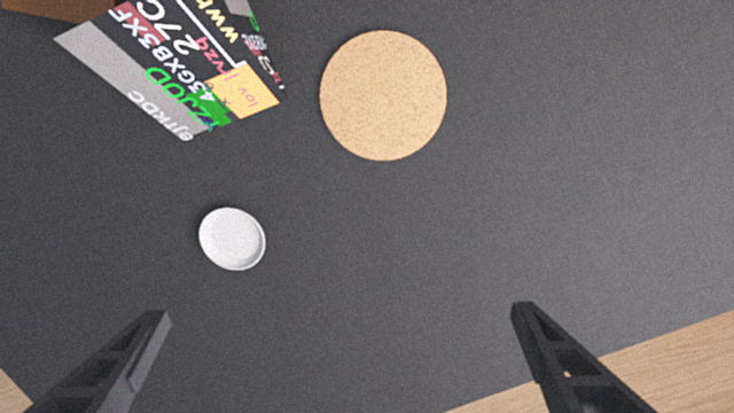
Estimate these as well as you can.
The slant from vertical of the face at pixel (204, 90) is 46 degrees.
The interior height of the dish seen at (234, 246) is 7mm.
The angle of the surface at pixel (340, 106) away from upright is 90 degrees.
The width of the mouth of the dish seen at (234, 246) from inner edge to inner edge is 59mm.
